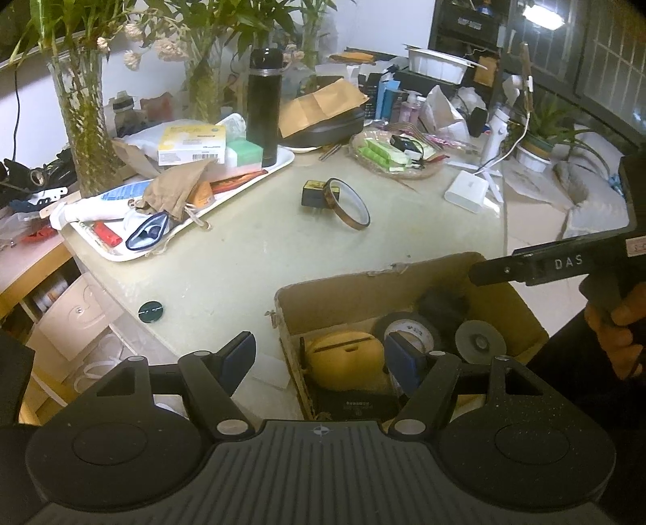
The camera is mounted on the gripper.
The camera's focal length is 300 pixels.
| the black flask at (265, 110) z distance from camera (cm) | 49.4 |
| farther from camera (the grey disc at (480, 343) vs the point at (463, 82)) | point at (463, 82) |
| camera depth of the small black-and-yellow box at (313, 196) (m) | 0.422 |
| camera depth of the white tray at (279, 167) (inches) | 21.3 |
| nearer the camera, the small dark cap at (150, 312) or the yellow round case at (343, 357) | yellow round case |
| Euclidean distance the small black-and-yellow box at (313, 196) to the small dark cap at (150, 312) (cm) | 26.8 |
